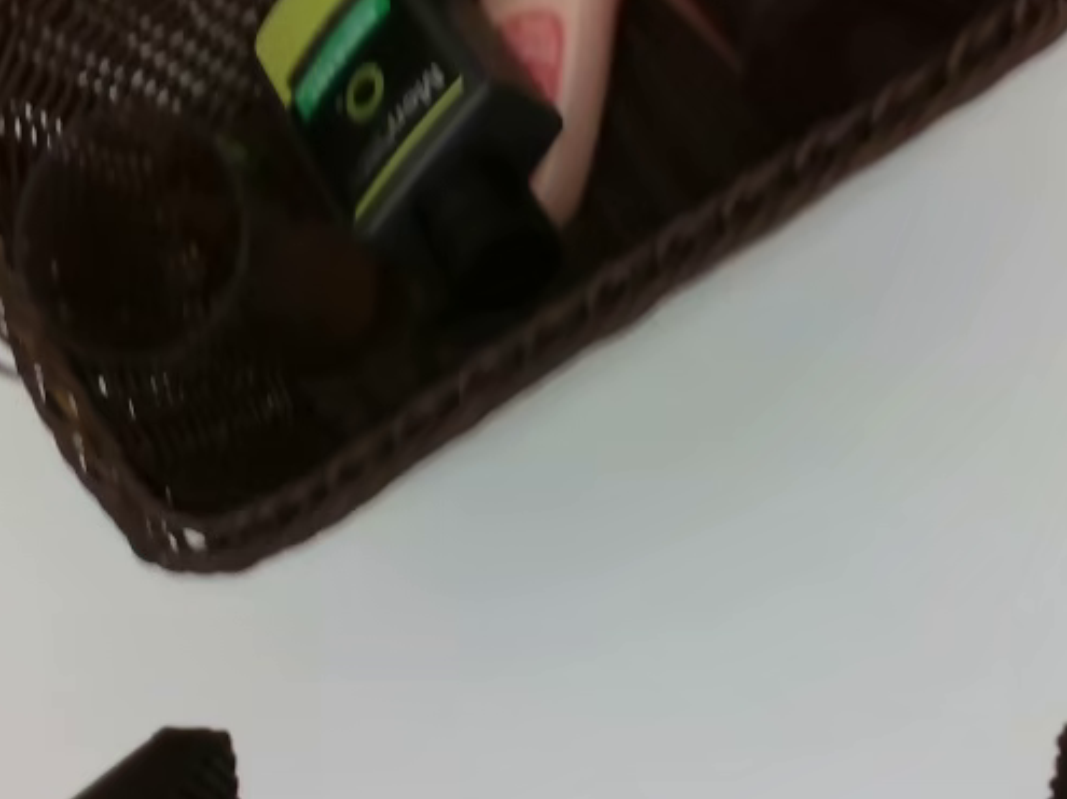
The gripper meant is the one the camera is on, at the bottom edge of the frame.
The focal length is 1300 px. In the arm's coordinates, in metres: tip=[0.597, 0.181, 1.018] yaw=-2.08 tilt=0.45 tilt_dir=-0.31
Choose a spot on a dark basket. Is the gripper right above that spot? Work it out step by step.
Dark basket: pixel (76, 20)
Where the gripper would land: (708, 575)
Offset right in the picture ≈ -0.183 m
Offset up in the picture ≈ 0.168 m
Picture right, in the arm's axes = (cos(yaw), sin(yaw)) = (cos(-2.08), sin(-2.08)) = (-0.487, -0.873)
Picture up, in the arm's axes = (-sin(yaw), cos(yaw)) = (0.873, -0.487)
Move = offset right × picture right + offset up × picture up = -0.183 × (-0.487, -0.873) + 0.168 × (0.873, -0.487) = (0.236, 0.078) m
Goal = tip + move = (0.597, 0.181) + (0.236, 0.078) = (0.833, 0.259) m
Length of the move = √(0.236² + 0.078²) = 0.249 m
Lined up (within 0.02 m)? 0.249 ≥ 0.02, so no
